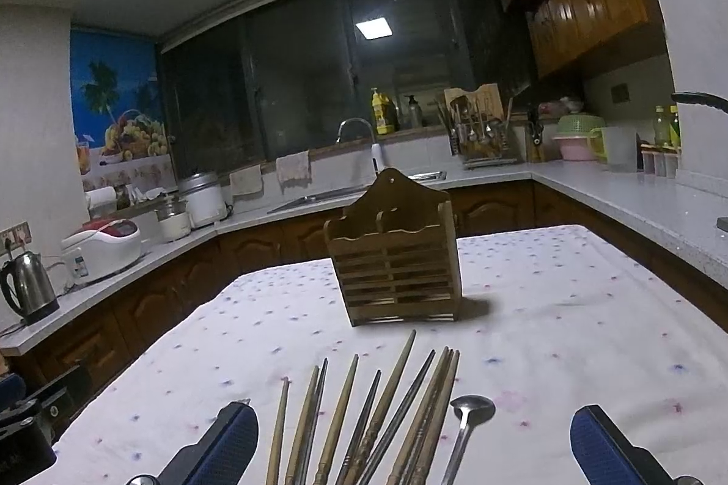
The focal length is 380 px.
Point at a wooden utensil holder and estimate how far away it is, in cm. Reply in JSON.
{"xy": [392, 245], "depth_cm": 42.9}
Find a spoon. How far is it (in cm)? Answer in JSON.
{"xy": [473, 411], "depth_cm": 29.3}
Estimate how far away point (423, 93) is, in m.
1.911
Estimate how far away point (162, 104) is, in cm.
192.6
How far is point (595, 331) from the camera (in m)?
0.357
